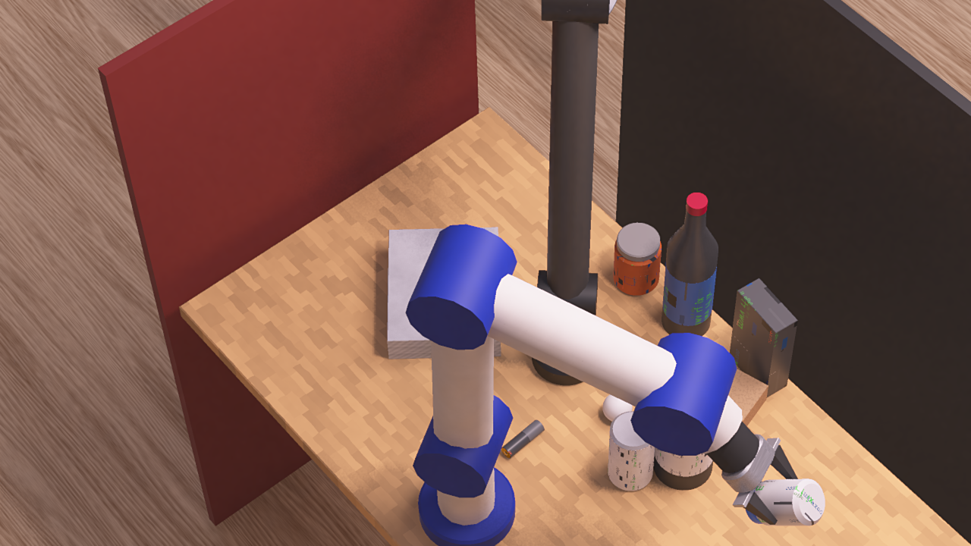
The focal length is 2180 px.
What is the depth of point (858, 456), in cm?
322.6
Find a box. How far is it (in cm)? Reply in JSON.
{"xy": [762, 336], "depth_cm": 319.2}
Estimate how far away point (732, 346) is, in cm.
330.6
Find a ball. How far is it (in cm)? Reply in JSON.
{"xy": [614, 407], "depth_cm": 323.8}
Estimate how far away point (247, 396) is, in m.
3.808
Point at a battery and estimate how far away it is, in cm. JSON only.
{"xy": [523, 438], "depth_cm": 323.3}
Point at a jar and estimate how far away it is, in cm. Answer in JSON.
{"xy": [791, 501], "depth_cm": 282.2}
